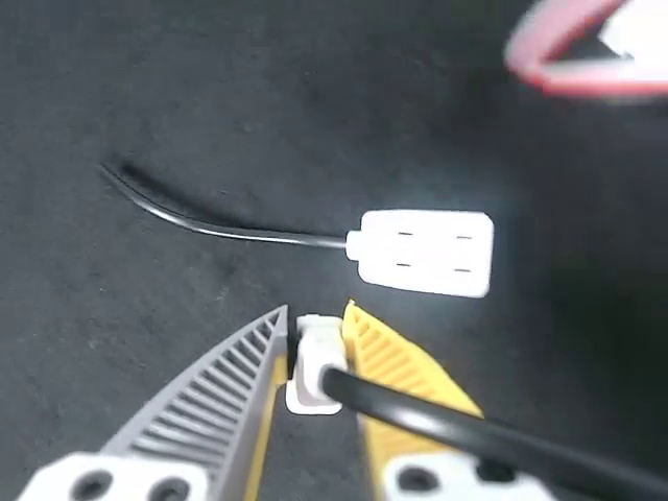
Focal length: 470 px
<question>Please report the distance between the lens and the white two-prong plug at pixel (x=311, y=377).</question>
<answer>10.4 cm.</answer>
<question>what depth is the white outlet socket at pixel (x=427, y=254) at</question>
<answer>Estimated at 17.7 cm.</answer>
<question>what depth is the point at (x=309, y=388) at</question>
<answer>10.7 cm from the camera.</answer>
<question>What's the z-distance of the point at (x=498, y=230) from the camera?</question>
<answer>Maybe 19.2 cm.</answer>
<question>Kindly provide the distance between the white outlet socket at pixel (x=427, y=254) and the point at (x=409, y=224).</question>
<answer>I get 1.3 cm.</answer>
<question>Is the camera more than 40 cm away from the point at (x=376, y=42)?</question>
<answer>No</answer>
